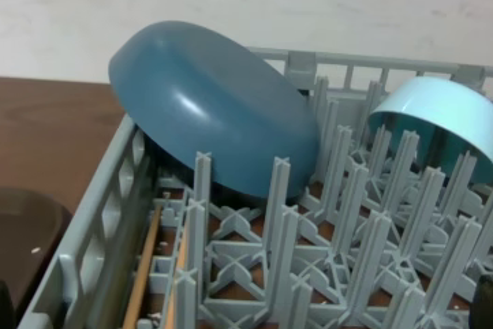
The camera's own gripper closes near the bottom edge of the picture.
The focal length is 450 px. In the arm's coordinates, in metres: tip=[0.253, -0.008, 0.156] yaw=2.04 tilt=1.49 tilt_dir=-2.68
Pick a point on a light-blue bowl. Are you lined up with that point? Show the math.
Light-blue bowl: pixel (433, 107)
Going straight down, the gripper lands: below the image
Error right in the image ≈ 0.151 m
Error up in the image ≈ 0.259 m
Image right, in the arm's axes = (cos(yaw), sin(yaw)) = (cos(2.04), sin(2.04)) = (-0.452, 0.892)
Image up, in the arm's axes = (-sin(yaw), cos(yaw)) = (-0.892, -0.452)
Move = error right × image right + error up × image up = 0.151 × (-0.452, 0.892) + 0.259 × (-0.892, -0.452) = (-0.299, 0.018) m
Goal = tip + move = (0.253, -0.008) + (-0.299, 0.018) = (-0.046, 0.010) m
Length of the move = √((-0.299)² + 0.018²) = 0.300 m
Lined up (within 0.02 m)? 0.300 ≥ 0.02, so no
